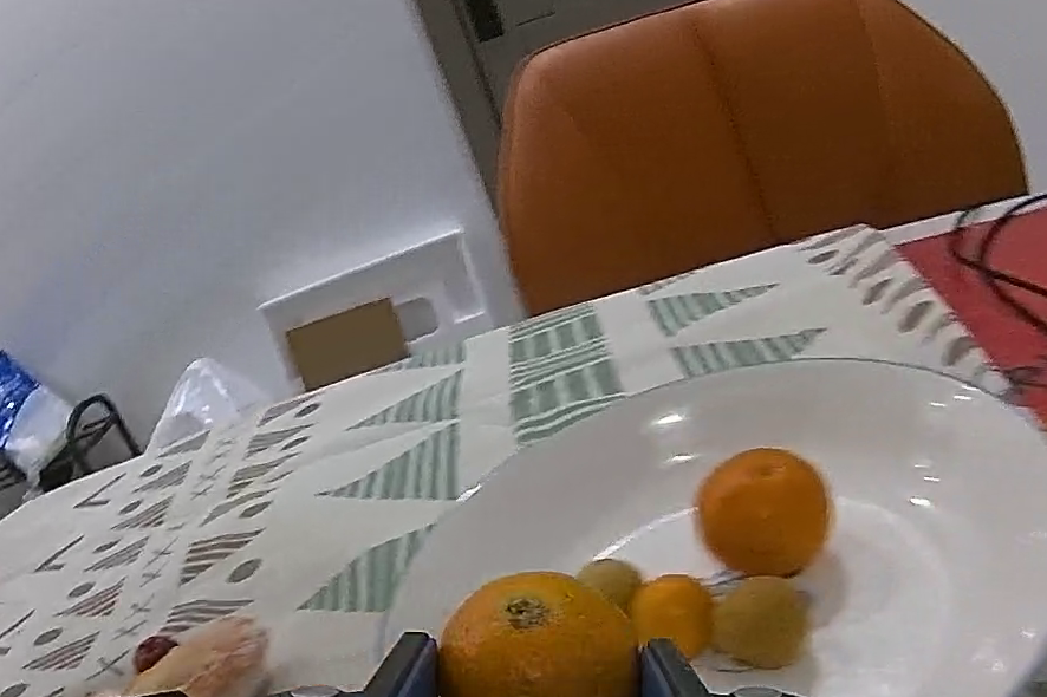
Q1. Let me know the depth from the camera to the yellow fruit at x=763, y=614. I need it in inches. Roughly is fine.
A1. Around 9 in

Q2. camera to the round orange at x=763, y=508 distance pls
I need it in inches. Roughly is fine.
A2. Around 10 in

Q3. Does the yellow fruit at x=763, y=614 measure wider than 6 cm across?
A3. No

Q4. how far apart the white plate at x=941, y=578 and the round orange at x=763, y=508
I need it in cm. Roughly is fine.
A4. Around 6 cm

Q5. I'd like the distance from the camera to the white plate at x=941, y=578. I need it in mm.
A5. Around 237 mm

